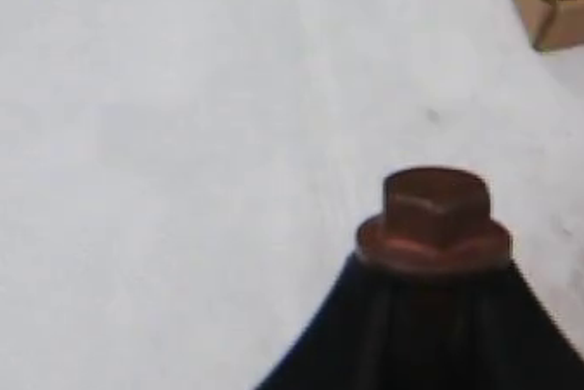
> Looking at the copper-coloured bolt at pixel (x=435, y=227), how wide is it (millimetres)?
Around 17 mm across.
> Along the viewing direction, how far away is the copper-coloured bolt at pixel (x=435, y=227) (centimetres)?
Maybe 10.5 cm.
